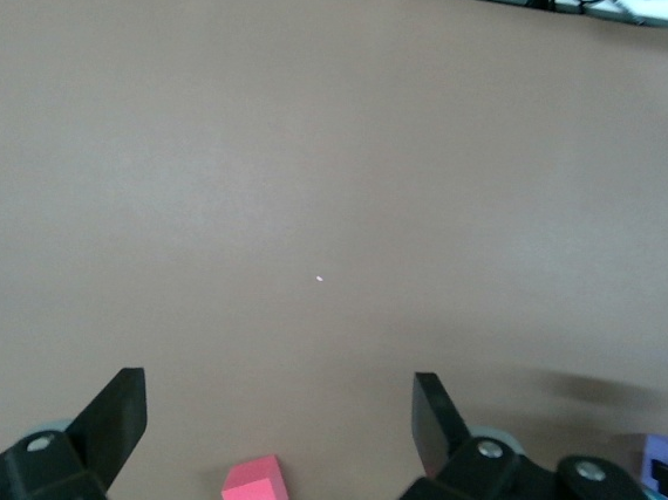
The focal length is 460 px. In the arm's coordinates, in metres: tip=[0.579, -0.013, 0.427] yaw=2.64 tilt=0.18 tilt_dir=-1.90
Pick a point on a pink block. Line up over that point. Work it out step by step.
Pink block: at (256, 479)
Spot straight below the gripper: (312, 300)
Gap right in the picture ≈ -0.070 m
Gap up in the picture ≈ -0.206 m
Picture right, in the arm's axes = (cos(yaw), sin(yaw)) = (cos(2.64), sin(2.64)) = (-0.877, 0.481)
Picture up, in the arm's axes = (-sin(yaw), cos(yaw)) = (-0.481, -0.877)
Move = gap right × picture right + gap up × picture up = -0.070 × (-0.877, 0.481) + (-0.206) × (-0.481, -0.877) = (0.160, 0.147) m
New position = tip + move = (0.579, -0.013) + (0.160, 0.147) = (0.739, 0.134) m
Distance to move = √(0.160² + 0.147²) = 0.217 m
Lined up to begin with (within 0.02 m)? 0.217 ≥ 0.02, so no
